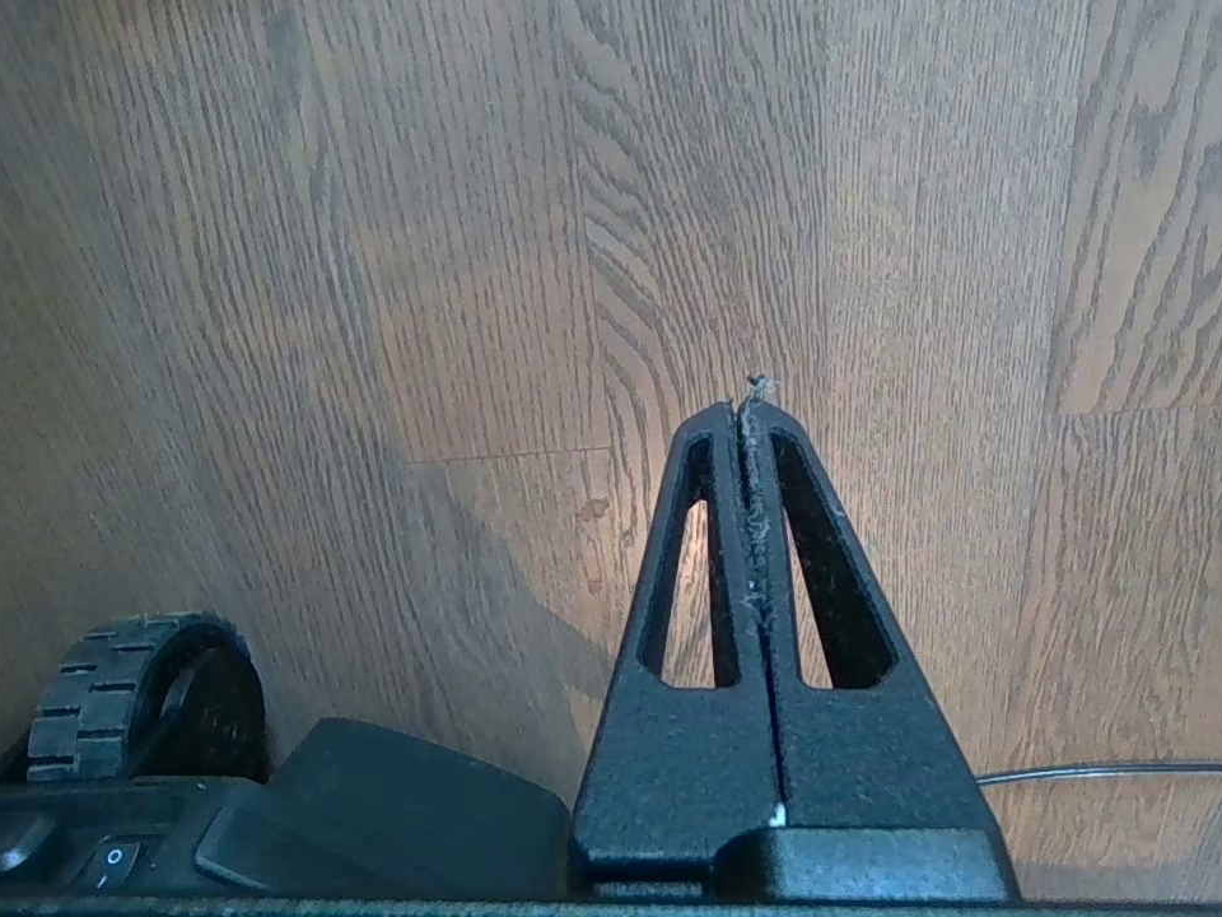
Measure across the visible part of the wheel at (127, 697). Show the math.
Real span ≈ 12.2 cm
Opposite edges: (41, 698), (261, 696)
Span in pixels = √((261 − 41)² + (698 − 696)²) = 220 px
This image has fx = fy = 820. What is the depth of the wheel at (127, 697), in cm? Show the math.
Depth = focal length × real span ÷ span in pixels = 820 × 12.2 ÷ 220 = 45.5 cm
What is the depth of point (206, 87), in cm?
40.5
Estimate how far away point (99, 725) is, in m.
0.424
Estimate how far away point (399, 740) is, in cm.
52.1
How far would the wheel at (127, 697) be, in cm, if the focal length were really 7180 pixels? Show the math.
Depth = focal length × real span ÷ span in pixels = 7180 × 12.2 ÷ 220 = 398.2 cm
